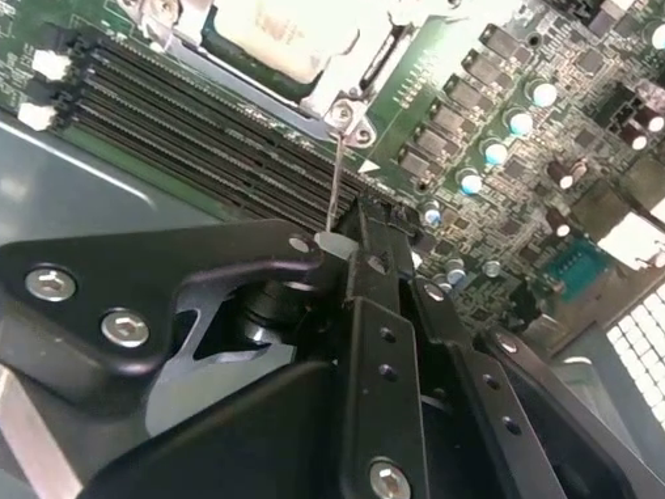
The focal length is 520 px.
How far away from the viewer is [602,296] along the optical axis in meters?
0.21

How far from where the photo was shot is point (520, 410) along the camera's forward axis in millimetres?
88

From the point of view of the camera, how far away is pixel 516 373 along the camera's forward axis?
106mm

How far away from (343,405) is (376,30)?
5.51 inches

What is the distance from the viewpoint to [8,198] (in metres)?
0.20

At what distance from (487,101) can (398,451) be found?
155mm

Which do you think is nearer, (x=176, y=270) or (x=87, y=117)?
(x=176, y=270)

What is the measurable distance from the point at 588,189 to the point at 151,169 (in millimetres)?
176

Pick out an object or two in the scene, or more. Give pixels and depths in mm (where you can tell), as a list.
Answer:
- cpu cover [372, 71]: 182 mm
- thin wire locking lever [337, 173]
- silver-topped cpu [278, 7]: 169 mm

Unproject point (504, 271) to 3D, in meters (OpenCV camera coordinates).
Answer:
(0.077, 0.010, 0.232)

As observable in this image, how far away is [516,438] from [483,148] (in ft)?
0.45

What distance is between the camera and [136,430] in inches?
2.71

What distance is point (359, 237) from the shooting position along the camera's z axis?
5.43 inches

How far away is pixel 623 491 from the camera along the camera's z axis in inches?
3.30

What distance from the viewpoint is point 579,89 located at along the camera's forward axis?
0.619 ft

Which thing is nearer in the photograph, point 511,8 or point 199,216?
point 511,8

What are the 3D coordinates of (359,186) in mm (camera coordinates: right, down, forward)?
(11, -25, 210)

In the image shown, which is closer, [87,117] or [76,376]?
[76,376]
